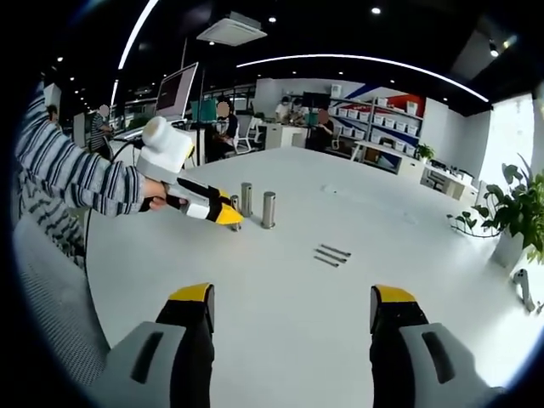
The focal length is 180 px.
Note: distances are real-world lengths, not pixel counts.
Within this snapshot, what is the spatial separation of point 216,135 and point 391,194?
7.582 ft

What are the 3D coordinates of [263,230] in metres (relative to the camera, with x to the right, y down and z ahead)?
(-0.036, 0.042, 0.310)

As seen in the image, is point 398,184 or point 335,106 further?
point 335,106

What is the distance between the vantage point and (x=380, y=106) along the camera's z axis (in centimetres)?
393.1

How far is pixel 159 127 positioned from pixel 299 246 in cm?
26.1

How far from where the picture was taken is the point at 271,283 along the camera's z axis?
0.696 ft

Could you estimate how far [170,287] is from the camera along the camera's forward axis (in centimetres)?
17.5

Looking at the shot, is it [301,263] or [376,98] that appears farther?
[376,98]

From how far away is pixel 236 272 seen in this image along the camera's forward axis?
0.221 metres

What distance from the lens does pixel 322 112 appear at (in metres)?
3.537

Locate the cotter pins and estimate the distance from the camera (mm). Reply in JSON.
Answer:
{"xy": [331, 253], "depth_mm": 273}

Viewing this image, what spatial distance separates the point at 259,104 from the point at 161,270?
6.376 metres

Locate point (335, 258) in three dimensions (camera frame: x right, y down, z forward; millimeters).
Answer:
(81, 81, 263)

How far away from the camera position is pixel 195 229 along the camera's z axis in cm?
28.9

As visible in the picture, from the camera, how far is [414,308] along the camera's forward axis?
0.203ft

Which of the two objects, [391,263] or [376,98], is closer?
[391,263]

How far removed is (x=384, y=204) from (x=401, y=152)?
4510 mm

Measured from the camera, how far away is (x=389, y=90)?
3.788m
